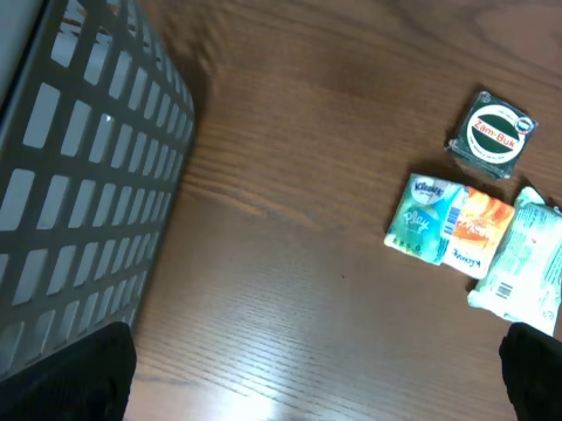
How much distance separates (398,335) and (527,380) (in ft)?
1.020

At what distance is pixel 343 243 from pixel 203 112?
0.642ft

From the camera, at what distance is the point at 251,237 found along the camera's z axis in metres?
0.387

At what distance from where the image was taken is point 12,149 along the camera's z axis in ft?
0.508

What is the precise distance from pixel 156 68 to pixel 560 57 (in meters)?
0.385

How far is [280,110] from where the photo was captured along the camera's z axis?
389 millimetres

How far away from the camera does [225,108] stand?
39.5cm

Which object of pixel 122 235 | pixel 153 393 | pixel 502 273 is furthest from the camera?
pixel 153 393

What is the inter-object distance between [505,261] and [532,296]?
38 millimetres

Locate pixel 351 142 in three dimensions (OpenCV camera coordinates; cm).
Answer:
(7.2, -6.9, 38.0)

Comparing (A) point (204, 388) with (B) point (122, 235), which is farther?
(A) point (204, 388)

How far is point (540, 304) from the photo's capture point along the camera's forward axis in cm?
32.3

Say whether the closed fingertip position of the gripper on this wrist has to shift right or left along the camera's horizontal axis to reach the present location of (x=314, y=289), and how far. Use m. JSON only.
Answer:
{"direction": "right", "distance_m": 0.026}

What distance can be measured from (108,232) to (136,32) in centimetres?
12.7

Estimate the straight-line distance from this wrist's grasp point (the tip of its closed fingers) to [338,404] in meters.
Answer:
0.323

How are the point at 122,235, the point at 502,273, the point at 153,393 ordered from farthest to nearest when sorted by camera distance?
the point at 153,393
the point at 502,273
the point at 122,235

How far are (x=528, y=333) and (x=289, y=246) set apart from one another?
307mm

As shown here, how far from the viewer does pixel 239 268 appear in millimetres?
387

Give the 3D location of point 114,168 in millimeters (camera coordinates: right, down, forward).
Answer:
(-102, -26, 244)

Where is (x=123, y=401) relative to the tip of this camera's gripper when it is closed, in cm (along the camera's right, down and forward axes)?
(-4.7, 1.5, 0.4)

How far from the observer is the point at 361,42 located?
0.383 metres

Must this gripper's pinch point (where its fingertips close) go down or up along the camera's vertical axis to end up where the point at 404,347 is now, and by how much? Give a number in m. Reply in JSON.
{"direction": "down", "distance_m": 0.103}

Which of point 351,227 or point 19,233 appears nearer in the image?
point 19,233

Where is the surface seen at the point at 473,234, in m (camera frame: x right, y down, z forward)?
(0.178, 0.022, 0.336)

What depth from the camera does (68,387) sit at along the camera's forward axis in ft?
0.261

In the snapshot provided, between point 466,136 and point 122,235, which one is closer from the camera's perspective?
point 122,235

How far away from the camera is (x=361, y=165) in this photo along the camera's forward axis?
378mm
